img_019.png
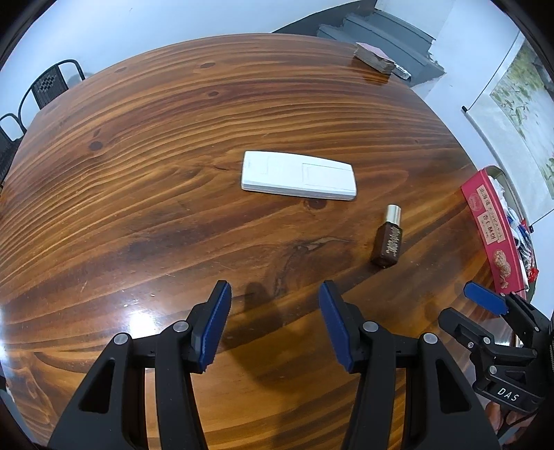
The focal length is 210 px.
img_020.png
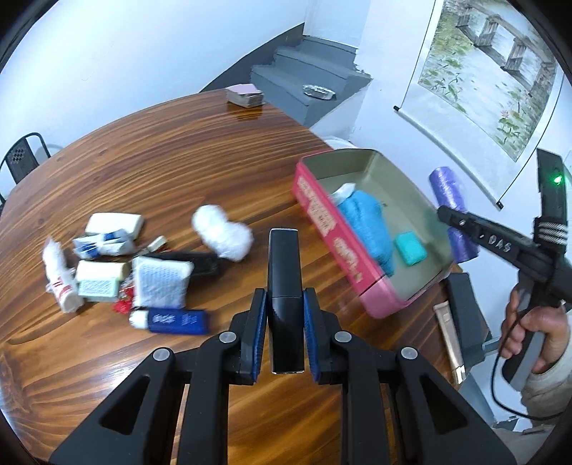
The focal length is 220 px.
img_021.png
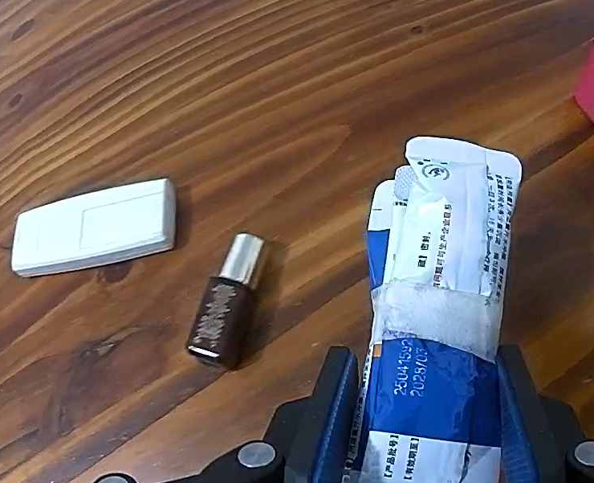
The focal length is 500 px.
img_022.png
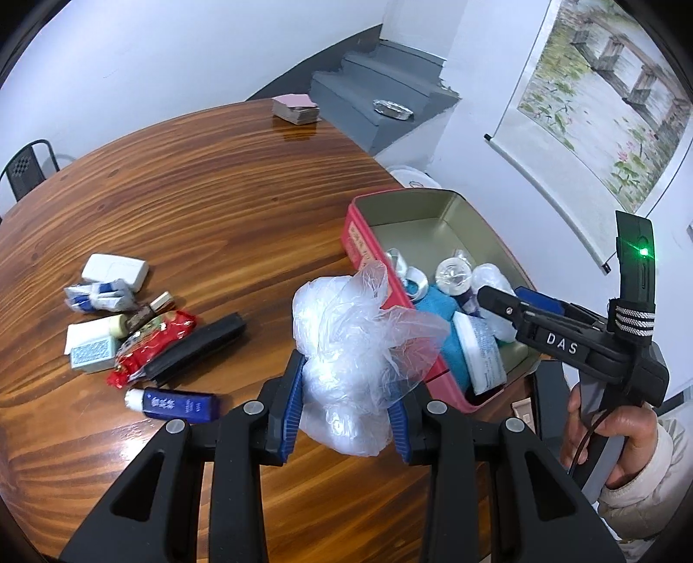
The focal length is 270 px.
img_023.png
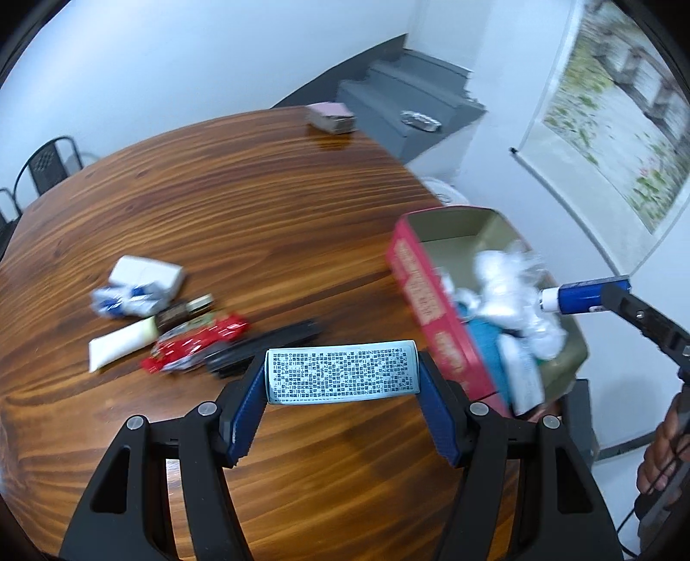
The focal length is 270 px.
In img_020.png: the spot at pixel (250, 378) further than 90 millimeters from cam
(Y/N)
N.
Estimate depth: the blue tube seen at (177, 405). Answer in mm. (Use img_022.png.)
Approx. 168 millimeters.
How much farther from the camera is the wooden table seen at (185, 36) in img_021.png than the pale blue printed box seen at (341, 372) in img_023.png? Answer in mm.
230 millimeters.
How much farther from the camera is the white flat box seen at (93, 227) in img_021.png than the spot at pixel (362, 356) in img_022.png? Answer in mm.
156 millimeters.
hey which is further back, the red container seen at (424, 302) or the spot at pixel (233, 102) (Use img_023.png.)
The spot at pixel (233, 102).
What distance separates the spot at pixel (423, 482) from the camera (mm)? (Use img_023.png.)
Approx. 175 millimeters.
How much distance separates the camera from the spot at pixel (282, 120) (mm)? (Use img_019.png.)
Approx. 225 millimeters.
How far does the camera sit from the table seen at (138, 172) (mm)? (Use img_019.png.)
Approx. 177 millimeters.
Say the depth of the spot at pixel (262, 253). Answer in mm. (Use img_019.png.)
Approx. 164 millimeters.
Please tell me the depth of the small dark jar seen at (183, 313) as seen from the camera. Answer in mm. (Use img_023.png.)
Approx. 216 millimeters.
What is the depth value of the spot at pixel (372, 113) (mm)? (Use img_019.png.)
Approx. 267 millimeters.
